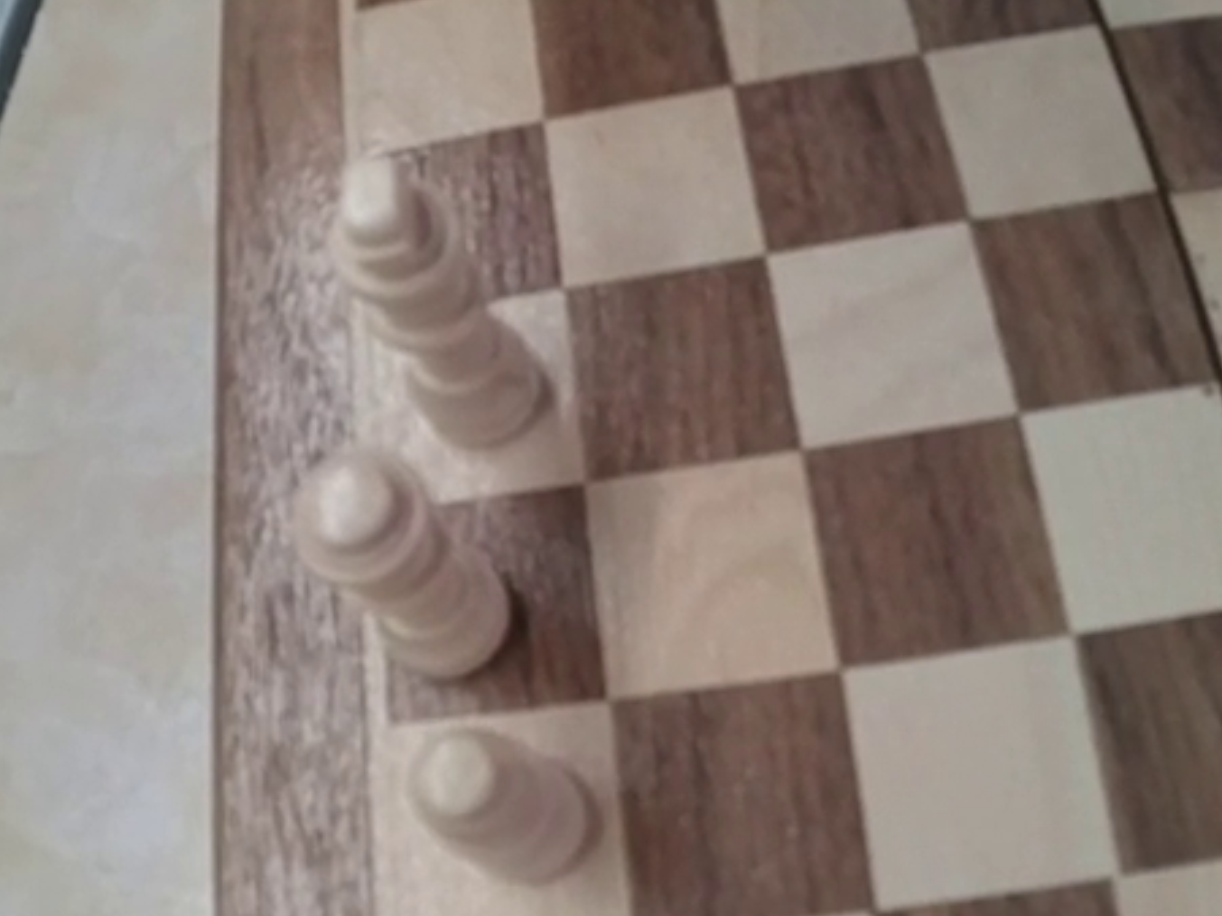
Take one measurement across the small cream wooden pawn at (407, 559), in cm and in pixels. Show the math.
True size ~ 1.2 cm
Endpoints: (360, 603), (442, 528)
Size in pixels = sqrt((442 - 360)**2 + (603 - 528)**2) = 111 px
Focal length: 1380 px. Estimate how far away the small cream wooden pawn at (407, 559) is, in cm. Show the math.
Distance = focal length * true size / size in pixels = 1380 * 1.2 / 111 = 14.9 cm
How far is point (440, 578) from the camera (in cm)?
16.0
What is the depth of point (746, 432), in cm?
18.6
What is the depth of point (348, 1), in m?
0.234
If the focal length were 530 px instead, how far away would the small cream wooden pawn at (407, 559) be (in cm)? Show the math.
Distance = focal length * true size / size in pixels = 530 * 1.2 / 111 = 5.7 cm
